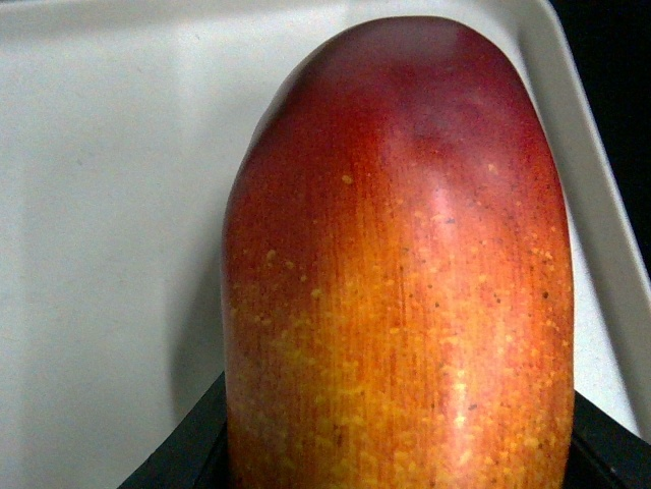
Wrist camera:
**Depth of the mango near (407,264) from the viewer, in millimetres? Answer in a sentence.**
The estimated depth of the mango near (407,264) from the camera is 56 millimetres.

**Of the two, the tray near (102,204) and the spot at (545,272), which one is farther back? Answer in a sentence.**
Of the tray near (102,204) and the spot at (545,272), the more distant from the viewpoint is the tray near (102,204).

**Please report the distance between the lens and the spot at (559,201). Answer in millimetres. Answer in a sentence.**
Along the camera's viewing axis, the spot at (559,201) is 67 millimetres out.

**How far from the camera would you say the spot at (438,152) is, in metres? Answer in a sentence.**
The camera sees the spot at (438,152) at a depth of 0.060 metres.

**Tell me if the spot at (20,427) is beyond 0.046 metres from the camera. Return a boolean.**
true

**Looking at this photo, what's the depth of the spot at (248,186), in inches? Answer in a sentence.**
From the lens, the spot at (248,186) is about 2.6 inches away.

